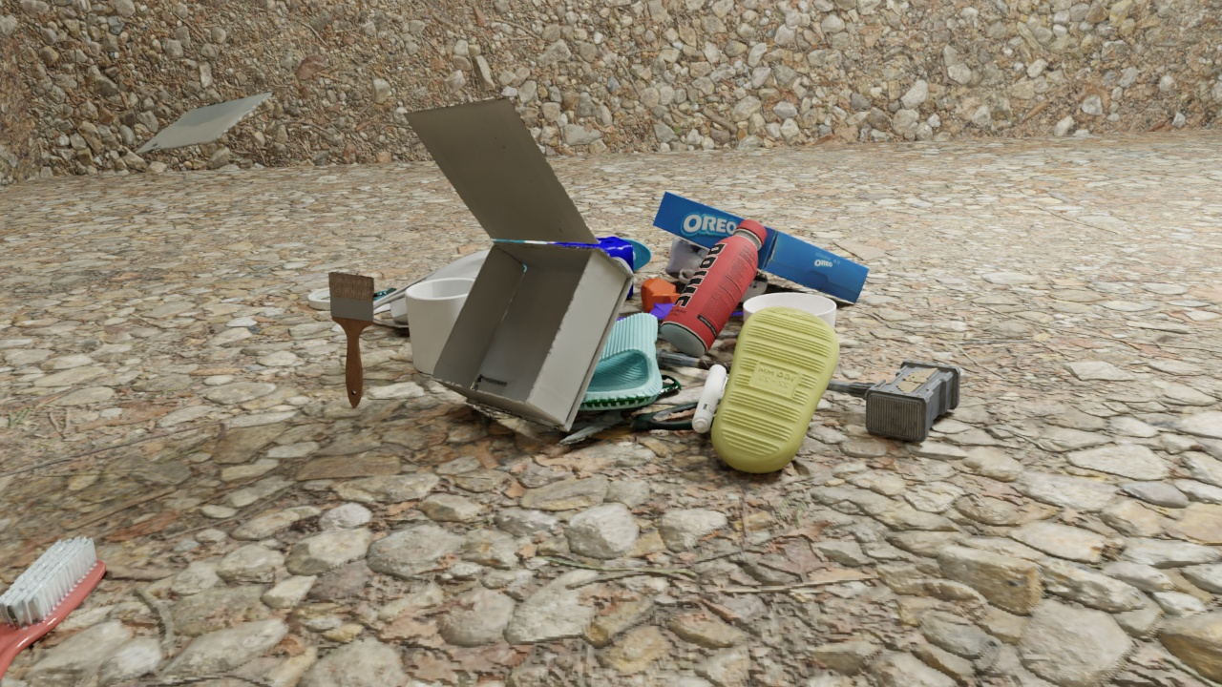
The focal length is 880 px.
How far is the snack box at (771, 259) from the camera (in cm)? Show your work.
Edges: (658, 210), (863, 285)
True size across the line of sight ≈ 29.7 cm
Size in pixels = √((863 − 658)² + (285 − 210)²) = 218 px
Depth = focal length × true size ÷ size in pixels = 880 × 29.7 ÷ 218 = 119.9 cm
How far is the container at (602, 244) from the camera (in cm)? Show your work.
Edges: (556, 242), (631, 296)
True size across the line of sight ≈ 13.2 cm
Size in pixels = √((631 − 556)² + (296 − 242)²) = 92 px
Depth = focal length × true size ÷ size in pixels = 880 × 13.2 ÷ 92 = 126.3 cm
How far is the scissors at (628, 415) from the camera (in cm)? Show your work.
Edges: (559, 441), (693, 423)
True size across the line of sight ≈ 12.8 cm
Size in pixels = √((693 − 559)² + (441 − 423)²) = 135 px
Depth = focal length × true size ÷ size in pixels = 880 × 12.8 ÷ 135 = 83.4 cm
